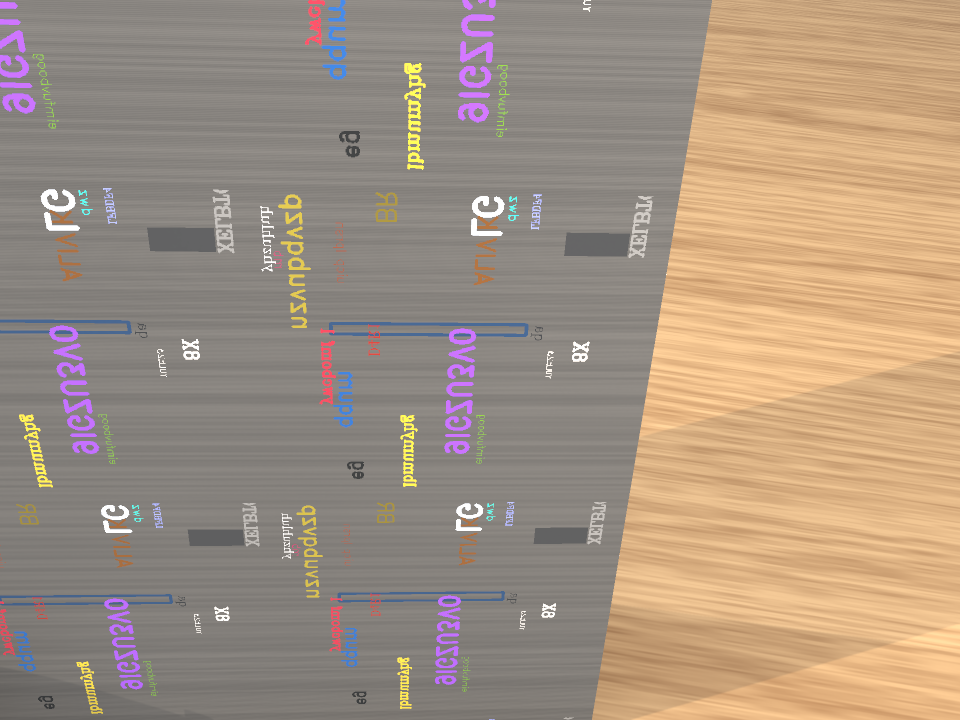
In this image, the depth of the point at x=243, y=603 is roughly 13.2in.
In this image, the depth of the point at x=147, y=385 is roughly 11.3in.
In this image, the depth of the point at x=275, y=31 is roughly 9.3in.
